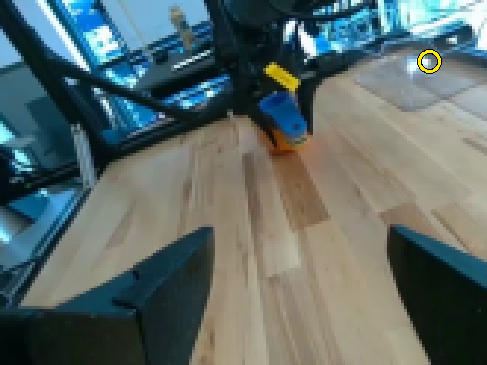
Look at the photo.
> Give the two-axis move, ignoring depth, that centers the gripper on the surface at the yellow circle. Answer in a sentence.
Move 20.7 centimetres right and 5.6 centimetres up to align with the surface at the yellow circle.
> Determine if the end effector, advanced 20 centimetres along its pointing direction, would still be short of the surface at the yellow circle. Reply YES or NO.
YES
